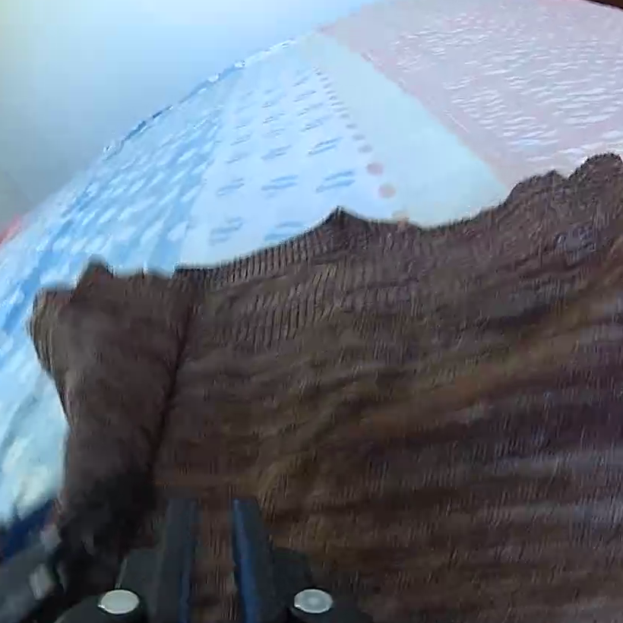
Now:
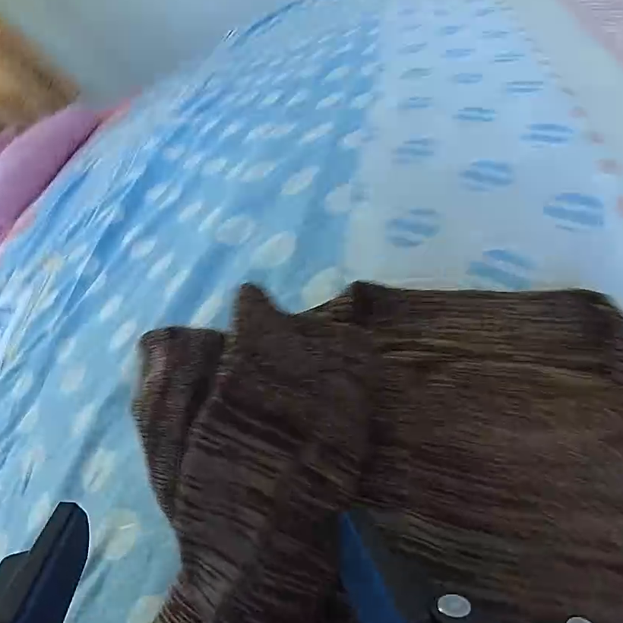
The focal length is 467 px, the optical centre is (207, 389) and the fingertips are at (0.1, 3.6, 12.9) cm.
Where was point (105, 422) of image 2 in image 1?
[18, 423]
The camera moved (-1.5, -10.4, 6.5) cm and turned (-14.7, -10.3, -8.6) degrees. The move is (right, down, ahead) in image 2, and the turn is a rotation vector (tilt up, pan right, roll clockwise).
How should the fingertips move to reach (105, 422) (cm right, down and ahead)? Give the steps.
In image 1: (18, 423)
Lens distortion: small
With the camera's turn undone = (18, 423) rotated by (14.7, 10.3, 8.6) degrees = (113, 282)
Parallax in y = 282 - 422 = -140 px
Pixels from centre = 282 - 389 = -107 px
Depth = (focal length * move down - pixels from centre * move ahead) / parallax = (467 * (-10.4) - (-107) * 6.5) / (-140) = (-4856.8 - (-695.5)) / (-140) = -4161.3 / (-140) = 29.7 cm
Right of the camera: about -6.6 cm
Down from the camera: about 2.2 cm
From the fingertips = (right, down, depth) - fingertips = (-6.6, 2.2, 29.7) - (0.1, 3.6, 12.9) = (-6.7, -1.4, 16.8) cm
Between the fingers? no
